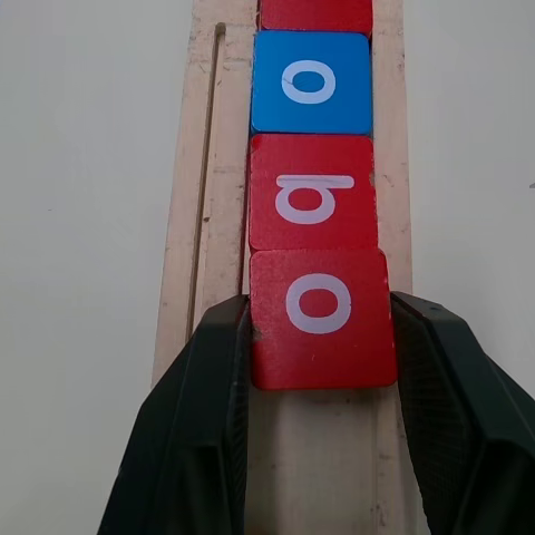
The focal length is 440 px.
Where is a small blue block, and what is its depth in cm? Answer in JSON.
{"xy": [313, 75], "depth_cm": 11.3}
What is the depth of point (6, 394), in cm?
10.9
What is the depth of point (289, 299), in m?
0.091
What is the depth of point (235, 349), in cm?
7.4
